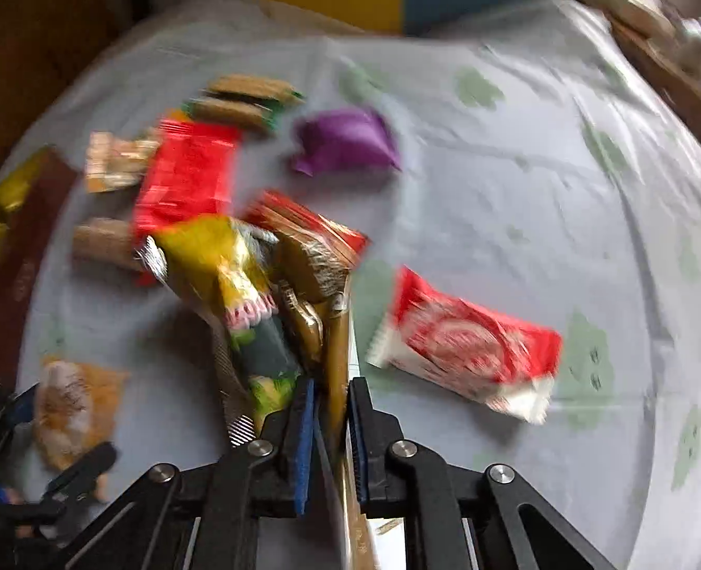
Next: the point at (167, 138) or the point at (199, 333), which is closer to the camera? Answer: the point at (199, 333)
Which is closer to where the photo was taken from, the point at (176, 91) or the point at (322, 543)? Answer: the point at (322, 543)
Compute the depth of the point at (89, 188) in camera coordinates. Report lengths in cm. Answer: 17.1 centimeters
